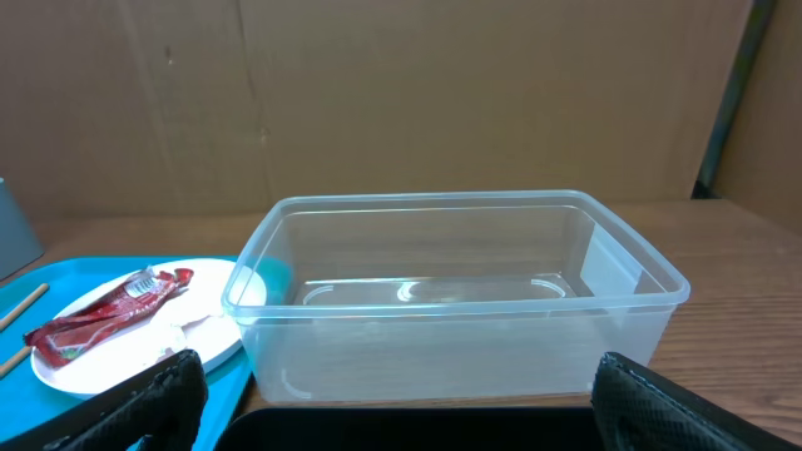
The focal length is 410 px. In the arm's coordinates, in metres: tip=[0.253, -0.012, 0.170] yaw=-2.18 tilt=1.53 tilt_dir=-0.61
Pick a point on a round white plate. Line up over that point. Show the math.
Round white plate: pixel (127, 352)
Going straight down, the gripper lands: below the image
Offset right in the image ≈ -0.236 m
Offset up in the image ≈ 0.190 m
Image right, in the arm's axes = (cos(yaw), sin(yaw)) = (cos(-2.18), sin(-2.18)) = (-0.572, -0.820)
Image up, in the arm's axes = (-sin(yaw), cos(yaw)) = (0.820, -0.572)
Move = offset right × image right + offset up × image up = -0.236 × (-0.572, -0.820) + 0.190 × (0.820, -0.572) = (0.291, 0.085) m
Target = tip + move = (0.253, -0.012) + (0.291, 0.085) = (0.544, 0.073) m
Distance to move = √(0.291² + 0.085²) = 0.303 m
Lined up already (within 0.02 m)? 0.303 ≥ 0.02, so no
